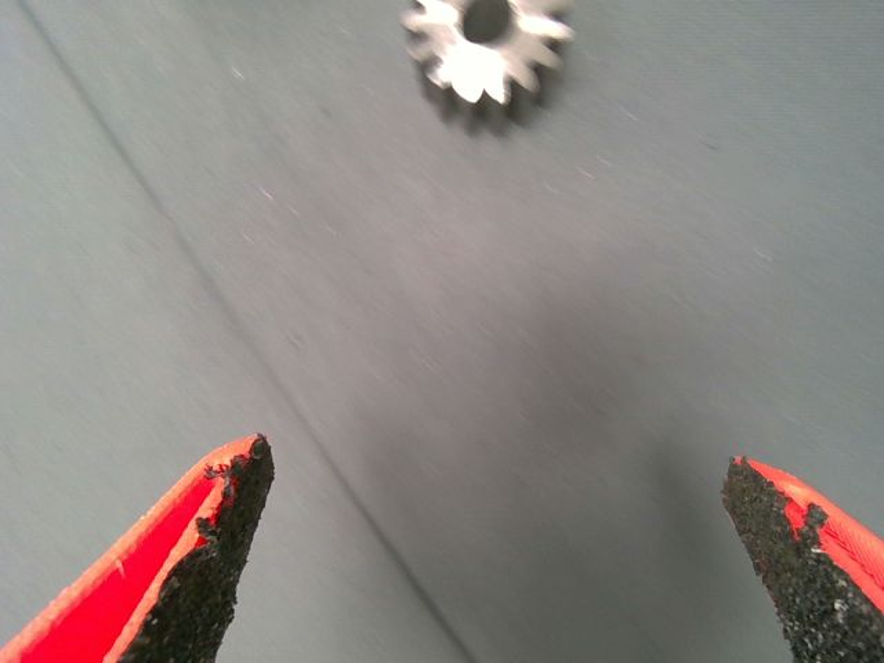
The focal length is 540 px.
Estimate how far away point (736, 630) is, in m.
0.154
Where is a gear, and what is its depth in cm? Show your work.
Position in the image: (462, 62)
Edge pixels: (410, 52), (555, 52)
Size in pixels = 555 - 410 = 145 px
True size ≈ 3.8 cm
Distance = focal length * true size / size in pixels = 540 * 3.8 / 145 = 14.2 cm
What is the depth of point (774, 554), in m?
0.084
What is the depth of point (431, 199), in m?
0.160
